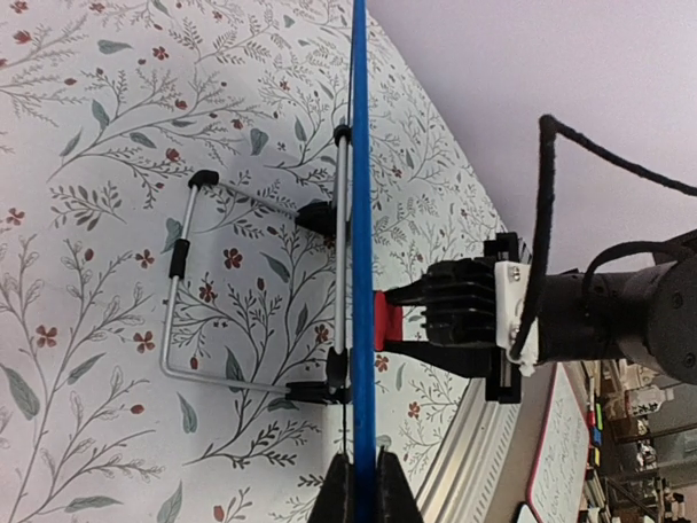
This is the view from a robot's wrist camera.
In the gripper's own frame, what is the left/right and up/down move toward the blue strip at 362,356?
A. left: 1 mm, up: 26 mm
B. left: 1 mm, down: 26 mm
A
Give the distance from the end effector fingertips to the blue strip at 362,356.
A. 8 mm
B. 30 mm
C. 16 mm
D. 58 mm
B
